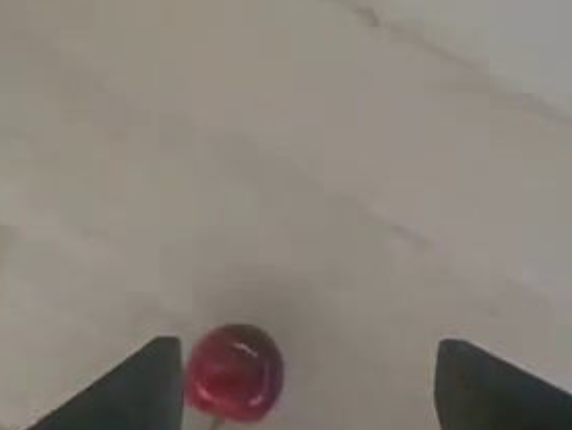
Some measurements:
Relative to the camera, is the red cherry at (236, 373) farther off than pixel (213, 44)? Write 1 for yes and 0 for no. 0
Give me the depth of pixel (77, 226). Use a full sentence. The camera depth at pixel (77, 226) is 172 millimeters.
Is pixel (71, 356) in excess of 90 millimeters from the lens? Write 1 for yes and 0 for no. 1
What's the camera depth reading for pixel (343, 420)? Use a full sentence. The camera depth at pixel (343, 420) is 167 millimeters.
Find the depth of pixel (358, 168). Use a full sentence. Looking through the camera, pixel (358, 168) is about 176 millimeters away.
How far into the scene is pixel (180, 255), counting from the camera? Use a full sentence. Pixel (180, 255) has a depth from the camera of 172 millimeters.
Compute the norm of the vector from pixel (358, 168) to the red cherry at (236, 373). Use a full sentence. Between pixel (358, 168) and the red cherry at (236, 373), the distance is 62 millimeters.
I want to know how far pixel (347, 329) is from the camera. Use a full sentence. The estimated depth of pixel (347, 329) from the camera is 170 millimeters.
